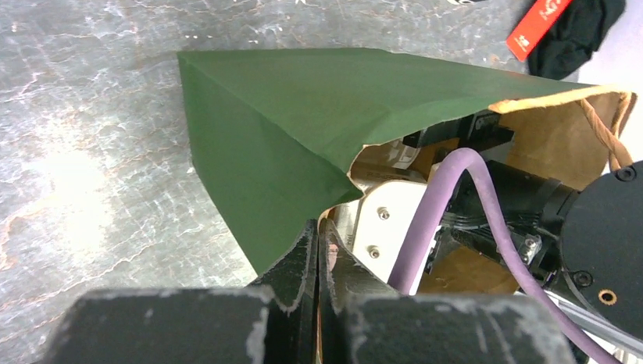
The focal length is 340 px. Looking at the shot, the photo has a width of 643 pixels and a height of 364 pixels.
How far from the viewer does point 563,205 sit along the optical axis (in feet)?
0.53

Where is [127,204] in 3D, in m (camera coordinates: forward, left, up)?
(0.330, 0.190, -0.022)

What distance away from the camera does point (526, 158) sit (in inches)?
9.85

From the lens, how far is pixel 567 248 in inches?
5.79

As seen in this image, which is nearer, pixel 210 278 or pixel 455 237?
pixel 455 237

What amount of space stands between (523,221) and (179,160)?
0.31 m

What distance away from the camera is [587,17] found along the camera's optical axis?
545 mm

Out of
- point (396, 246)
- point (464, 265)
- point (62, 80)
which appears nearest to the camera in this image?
point (396, 246)

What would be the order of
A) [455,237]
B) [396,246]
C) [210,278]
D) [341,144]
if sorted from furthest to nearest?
[210,278] → [455,237] → [396,246] → [341,144]

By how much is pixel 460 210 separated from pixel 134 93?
11.76 inches

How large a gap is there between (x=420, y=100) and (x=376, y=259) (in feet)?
0.23

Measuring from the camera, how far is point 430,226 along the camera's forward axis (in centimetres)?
10.5

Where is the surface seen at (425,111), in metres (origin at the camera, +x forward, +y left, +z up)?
(0.133, -0.041, 0.028)

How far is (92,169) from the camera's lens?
311mm

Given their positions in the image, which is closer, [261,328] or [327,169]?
[261,328]

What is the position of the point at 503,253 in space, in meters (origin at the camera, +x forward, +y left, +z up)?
(0.161, -0.088, -0.034)

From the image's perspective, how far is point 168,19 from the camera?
0.32 metres

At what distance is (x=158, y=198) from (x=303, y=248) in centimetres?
28.5

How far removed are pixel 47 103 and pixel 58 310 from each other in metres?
0.19

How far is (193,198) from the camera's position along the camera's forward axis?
0.36m

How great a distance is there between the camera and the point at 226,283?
39.6 cm

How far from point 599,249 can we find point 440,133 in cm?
9.0
